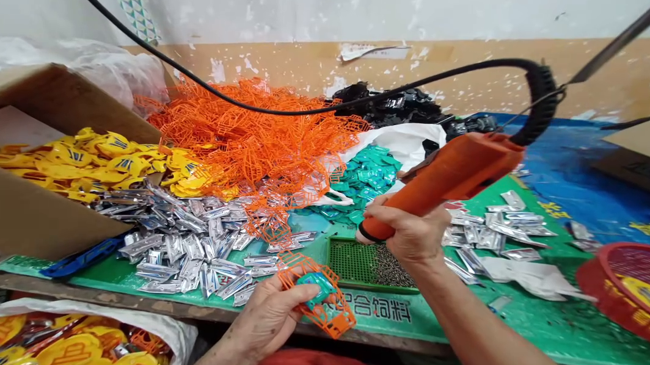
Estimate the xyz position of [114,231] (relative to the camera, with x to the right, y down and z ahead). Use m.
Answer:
(-0.353, 0.109, 0.284)

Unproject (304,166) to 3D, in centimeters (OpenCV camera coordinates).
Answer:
(-4.4, -4.4, 40.5)

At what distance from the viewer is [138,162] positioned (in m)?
0.381

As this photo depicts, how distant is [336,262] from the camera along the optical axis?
309mm

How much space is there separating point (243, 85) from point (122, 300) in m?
0.781

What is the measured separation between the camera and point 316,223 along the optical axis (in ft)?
1.269

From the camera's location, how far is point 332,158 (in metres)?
0.458

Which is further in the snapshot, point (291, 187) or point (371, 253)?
point (291, 187)

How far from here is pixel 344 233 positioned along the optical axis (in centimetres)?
37.1

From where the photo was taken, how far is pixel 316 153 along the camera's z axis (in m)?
0.457

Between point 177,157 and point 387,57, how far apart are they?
0.764m

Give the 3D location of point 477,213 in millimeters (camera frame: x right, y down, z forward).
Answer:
(317, 89, 442)

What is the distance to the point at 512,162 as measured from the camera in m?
0.147

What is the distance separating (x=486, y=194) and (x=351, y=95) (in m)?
0.545

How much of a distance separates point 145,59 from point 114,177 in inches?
17.51

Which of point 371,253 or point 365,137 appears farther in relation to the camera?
point 365,137

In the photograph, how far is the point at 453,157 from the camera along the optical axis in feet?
0.542

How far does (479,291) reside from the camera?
0.305 m

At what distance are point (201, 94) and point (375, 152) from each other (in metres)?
0.550

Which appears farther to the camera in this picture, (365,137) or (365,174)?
(365,137)

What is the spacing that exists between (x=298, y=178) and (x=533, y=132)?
14.02 inches
